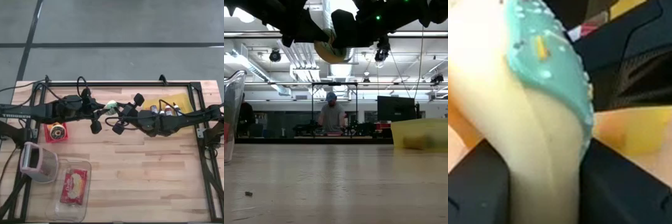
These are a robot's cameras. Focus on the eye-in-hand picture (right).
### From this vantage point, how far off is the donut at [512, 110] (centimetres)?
8.1 cm

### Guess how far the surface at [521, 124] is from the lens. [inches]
3.2 in

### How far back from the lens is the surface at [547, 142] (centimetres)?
8.1 cm

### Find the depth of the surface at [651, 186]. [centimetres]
8.0 cm

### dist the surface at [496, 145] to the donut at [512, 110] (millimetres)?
7 mm

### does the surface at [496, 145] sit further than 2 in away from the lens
Yes

